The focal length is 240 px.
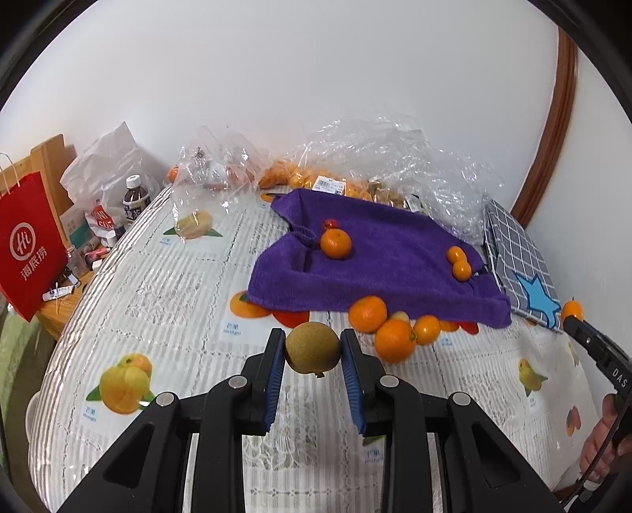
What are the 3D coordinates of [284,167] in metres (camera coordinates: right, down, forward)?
(-0.058, -0.220, 0.465)

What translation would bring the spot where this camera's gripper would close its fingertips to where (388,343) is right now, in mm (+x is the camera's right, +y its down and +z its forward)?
(71, 30, 81)

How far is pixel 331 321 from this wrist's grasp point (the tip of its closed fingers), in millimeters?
126

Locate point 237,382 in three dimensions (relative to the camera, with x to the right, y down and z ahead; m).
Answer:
(-0.026, 0.038, 0.077)

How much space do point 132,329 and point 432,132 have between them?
677 mm

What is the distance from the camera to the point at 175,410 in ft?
0.20

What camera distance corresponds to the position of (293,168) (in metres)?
0.46

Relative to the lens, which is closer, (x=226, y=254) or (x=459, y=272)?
(x=226, y=254)

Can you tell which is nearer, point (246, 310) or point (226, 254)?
point (246, 310)

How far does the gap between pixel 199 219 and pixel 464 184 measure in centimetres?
47.9

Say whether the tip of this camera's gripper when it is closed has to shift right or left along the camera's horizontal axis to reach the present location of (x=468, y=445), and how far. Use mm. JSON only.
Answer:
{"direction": "right", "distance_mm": 44}

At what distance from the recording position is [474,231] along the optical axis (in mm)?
399

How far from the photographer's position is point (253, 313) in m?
0.24

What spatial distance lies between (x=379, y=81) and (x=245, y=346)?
557 millimetres

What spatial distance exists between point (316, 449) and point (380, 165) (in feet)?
1.64

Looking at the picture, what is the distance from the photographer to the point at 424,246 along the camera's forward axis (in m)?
0.40

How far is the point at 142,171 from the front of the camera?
406mm

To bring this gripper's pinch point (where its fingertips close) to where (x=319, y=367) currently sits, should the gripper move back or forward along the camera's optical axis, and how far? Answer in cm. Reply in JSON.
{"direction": "back", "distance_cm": 2.5}

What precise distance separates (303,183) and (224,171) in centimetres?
16.3

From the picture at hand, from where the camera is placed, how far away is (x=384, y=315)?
0.23 metres

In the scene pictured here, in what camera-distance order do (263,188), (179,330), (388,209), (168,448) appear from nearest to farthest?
(168,448), (179,330), (388,209), (263,188)

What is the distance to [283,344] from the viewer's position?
112 millimetres

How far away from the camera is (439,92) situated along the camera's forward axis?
39.3cm

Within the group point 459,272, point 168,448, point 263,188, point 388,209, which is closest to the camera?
point 168,448

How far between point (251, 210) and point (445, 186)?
1.261 feet

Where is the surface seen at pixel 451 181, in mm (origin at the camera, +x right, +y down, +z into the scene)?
(282, -188, 410)

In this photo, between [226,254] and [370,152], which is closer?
[226,254]
